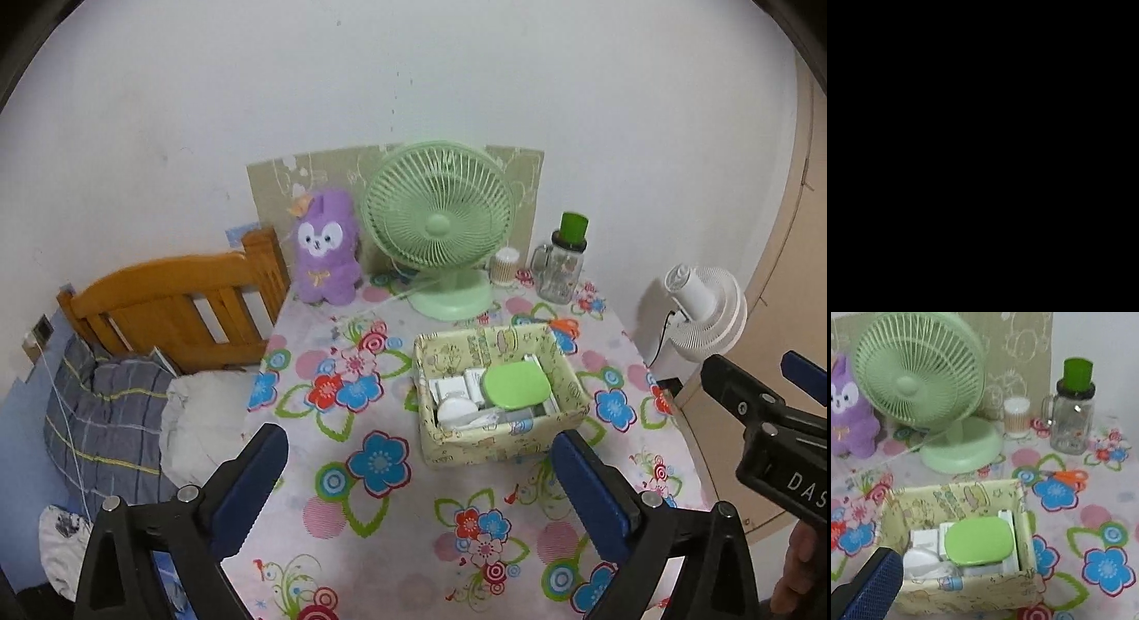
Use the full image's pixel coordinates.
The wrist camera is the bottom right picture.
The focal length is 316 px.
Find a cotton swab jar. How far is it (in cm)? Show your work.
Location: (1017, 417)
Edges: (1016, 397), (1016, 437)
Size in the image = 437 − 397 = 40 px
True size ≈ 8.4 cm
Depth = focal length × true size ÷ size in the image = 316 × 8.4 ÷ 40 = 66.4 cm
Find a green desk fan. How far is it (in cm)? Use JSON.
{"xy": [922, 383], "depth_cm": 41.0}
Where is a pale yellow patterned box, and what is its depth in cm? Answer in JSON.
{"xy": [912, 600], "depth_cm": 33.1}
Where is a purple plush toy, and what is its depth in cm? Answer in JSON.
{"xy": [848, 408], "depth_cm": 55.3}
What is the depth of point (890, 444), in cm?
65.1
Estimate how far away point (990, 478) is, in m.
0.574
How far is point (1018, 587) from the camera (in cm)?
33.9
